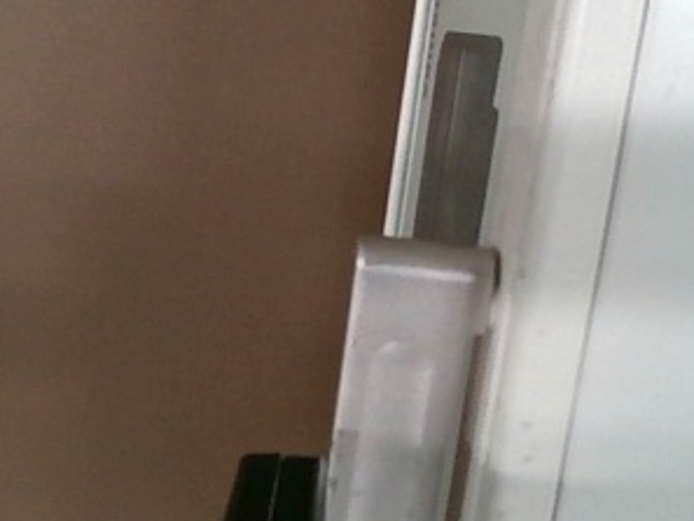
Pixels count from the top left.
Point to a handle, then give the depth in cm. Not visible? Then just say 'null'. [405, 407], 17.6 cm
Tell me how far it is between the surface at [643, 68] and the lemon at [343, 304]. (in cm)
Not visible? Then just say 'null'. null
